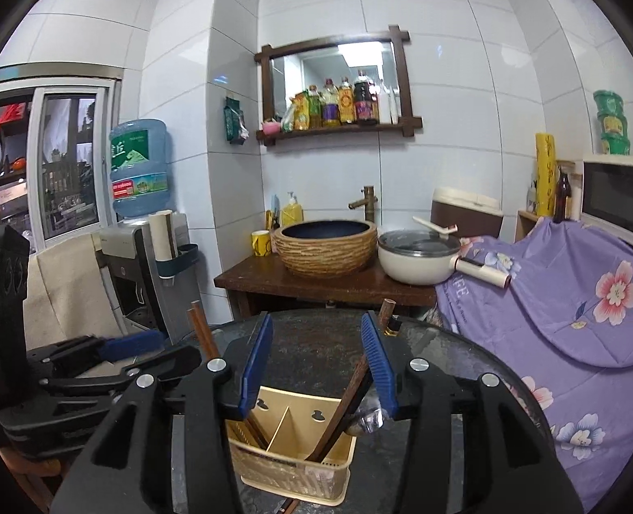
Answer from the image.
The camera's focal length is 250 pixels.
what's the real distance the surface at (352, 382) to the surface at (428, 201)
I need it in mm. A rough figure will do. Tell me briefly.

About 1044 millimetres apart.

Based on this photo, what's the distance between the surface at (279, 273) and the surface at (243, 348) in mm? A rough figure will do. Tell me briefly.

851 millimetres or so.

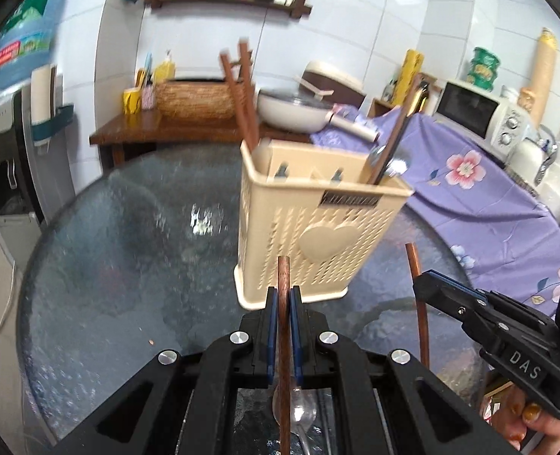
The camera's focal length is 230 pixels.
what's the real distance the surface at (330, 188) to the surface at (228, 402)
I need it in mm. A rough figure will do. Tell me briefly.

About 137 millimetres apart.

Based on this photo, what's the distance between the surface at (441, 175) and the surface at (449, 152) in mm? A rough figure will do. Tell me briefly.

115 millimetres or so.

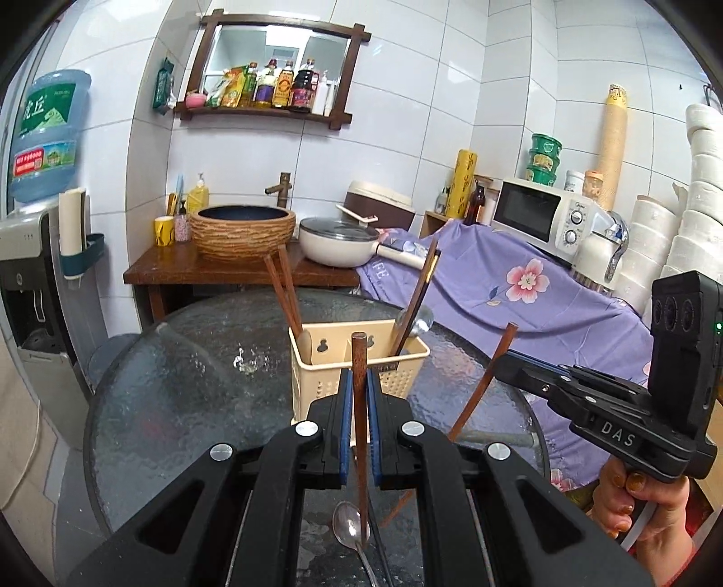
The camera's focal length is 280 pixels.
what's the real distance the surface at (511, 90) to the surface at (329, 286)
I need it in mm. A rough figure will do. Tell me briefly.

About 1323 millimetres apart.

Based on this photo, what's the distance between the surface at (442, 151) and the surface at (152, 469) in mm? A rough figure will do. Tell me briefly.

1600 millimetres or so.

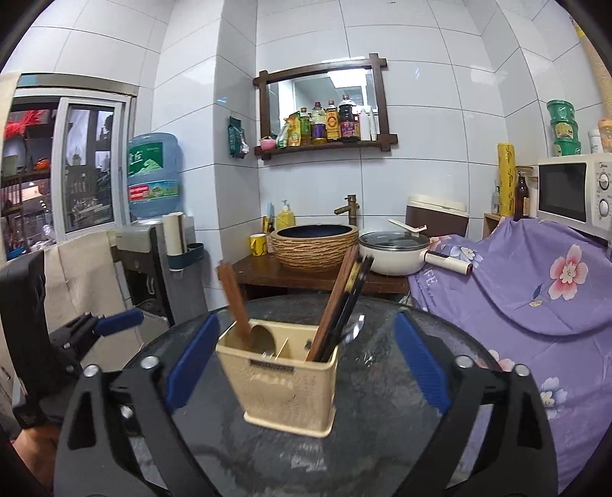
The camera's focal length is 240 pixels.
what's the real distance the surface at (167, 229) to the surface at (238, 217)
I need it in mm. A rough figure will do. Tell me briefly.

About 399 millimetres apart.

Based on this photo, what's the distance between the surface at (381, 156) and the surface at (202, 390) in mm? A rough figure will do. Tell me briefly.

1211 millimetres or so.

